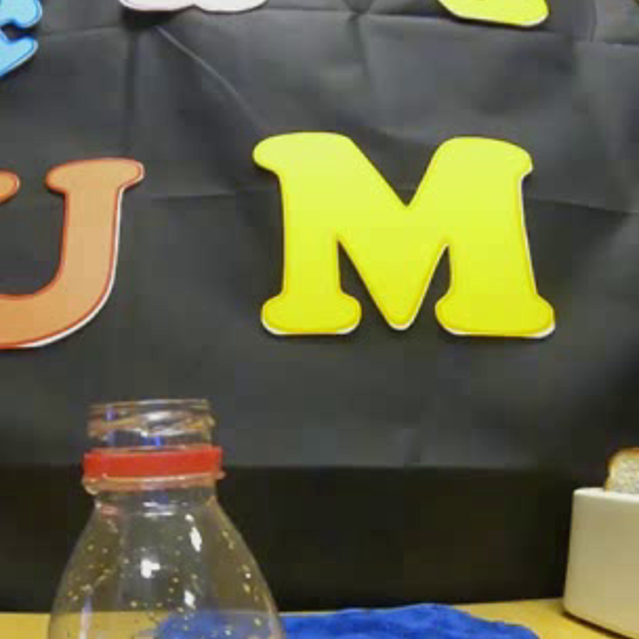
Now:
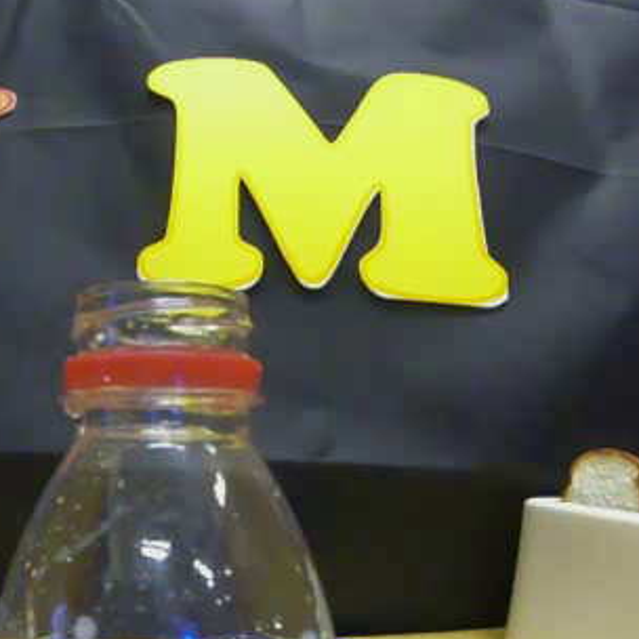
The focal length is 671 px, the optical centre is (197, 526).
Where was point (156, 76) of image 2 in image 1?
[260, 151]
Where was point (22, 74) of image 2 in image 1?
[143, 145]
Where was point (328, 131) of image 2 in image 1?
[403, 195]
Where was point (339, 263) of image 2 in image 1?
[419, 308]
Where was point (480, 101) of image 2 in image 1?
[524, 159]
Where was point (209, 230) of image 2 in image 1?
[315, 285]
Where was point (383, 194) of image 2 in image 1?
[451, 248]
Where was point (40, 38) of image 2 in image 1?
[153, 110]
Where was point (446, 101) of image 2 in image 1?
[497, 162]
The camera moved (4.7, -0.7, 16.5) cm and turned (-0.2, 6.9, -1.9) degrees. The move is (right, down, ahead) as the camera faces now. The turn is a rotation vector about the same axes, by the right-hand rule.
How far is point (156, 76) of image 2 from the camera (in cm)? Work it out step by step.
In image 1: (260, 151)
Lens distortion: too large to triangulate
Estimated depth ≈ 51.3 cm
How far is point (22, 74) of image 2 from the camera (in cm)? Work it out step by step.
In image 1: (143, 145)
Lens distortion: too large to triangulate
Estimated depth ≈ 52.0 cm
